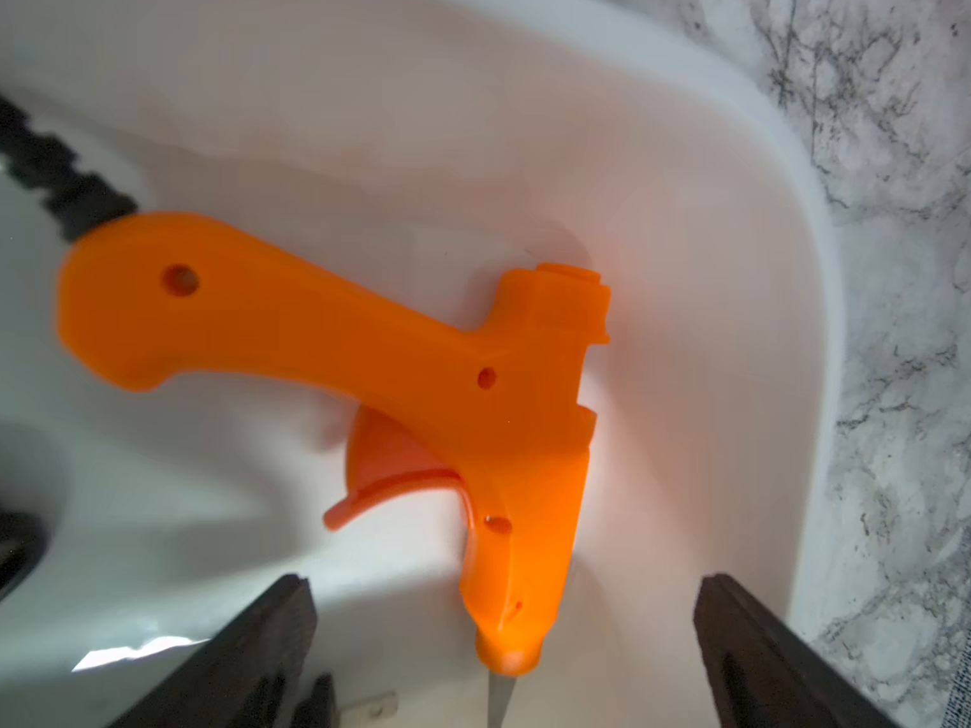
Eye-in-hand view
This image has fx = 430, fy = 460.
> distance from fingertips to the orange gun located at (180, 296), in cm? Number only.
8.2
